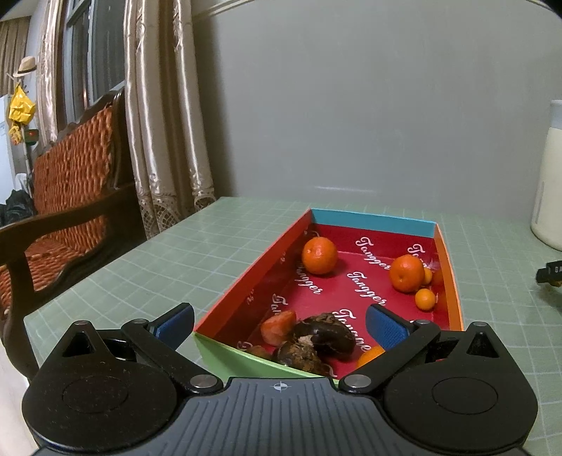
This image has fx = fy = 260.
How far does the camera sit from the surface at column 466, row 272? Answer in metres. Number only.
0.280

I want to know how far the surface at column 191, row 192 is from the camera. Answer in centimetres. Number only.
69.2

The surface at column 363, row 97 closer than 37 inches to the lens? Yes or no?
Yes

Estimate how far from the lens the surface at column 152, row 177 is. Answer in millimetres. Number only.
599

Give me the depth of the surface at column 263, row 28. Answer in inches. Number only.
19.0

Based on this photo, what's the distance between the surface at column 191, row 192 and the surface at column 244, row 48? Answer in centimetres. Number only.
41.8

